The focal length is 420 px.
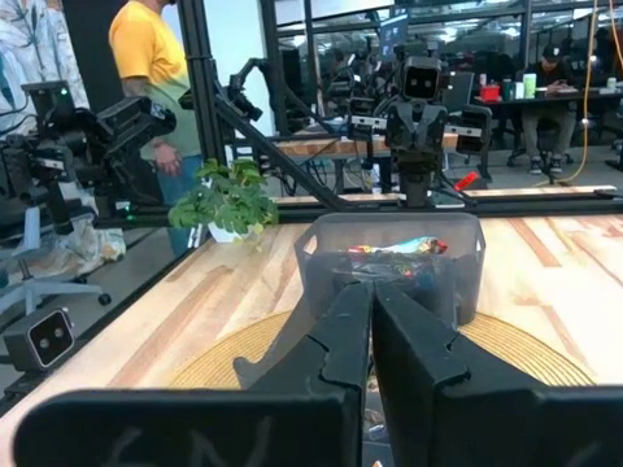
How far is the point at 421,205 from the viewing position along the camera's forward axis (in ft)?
2.416

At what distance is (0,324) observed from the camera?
2.372m

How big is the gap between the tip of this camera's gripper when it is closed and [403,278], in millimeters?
309

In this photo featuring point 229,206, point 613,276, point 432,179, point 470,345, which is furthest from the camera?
point 432,179

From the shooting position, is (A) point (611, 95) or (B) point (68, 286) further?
(A) point (611, 95)

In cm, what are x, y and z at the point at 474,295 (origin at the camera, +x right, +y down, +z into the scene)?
(16.2, 6.1, 41.2)

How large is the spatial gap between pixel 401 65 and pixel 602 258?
37.1cm

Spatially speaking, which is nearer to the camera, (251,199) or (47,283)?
(251,199)

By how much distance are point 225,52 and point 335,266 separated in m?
2.415

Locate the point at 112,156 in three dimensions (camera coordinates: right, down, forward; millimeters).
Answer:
(-382, -149, 832)

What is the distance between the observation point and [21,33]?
8.590 ft

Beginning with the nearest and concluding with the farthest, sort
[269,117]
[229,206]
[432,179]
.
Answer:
1. [229,206]
2. [432,179]
3. [269,117]

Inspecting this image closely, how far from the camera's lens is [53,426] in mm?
35

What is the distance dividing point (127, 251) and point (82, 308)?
972 millimetres

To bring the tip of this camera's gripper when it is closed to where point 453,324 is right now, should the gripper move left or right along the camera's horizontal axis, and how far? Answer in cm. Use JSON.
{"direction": "right", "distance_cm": 12.4}

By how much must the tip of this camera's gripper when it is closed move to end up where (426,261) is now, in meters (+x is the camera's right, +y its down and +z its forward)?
(0.094, 0.009, 0.294)

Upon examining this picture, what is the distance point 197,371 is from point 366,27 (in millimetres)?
4794

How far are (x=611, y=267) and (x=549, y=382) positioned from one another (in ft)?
0.851

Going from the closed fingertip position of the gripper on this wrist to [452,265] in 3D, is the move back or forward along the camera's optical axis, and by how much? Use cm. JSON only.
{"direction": "forward", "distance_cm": 28.0}

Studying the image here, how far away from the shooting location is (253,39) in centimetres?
249.6

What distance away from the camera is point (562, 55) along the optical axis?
12.980 ft

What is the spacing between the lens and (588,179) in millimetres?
3765

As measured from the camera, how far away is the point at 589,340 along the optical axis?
1.241 ft

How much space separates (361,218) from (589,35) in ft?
15.069

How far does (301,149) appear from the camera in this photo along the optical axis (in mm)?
1781

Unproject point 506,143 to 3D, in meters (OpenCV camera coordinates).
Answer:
(2.138, -0.987, 4.491)

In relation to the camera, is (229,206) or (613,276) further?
(229,206)
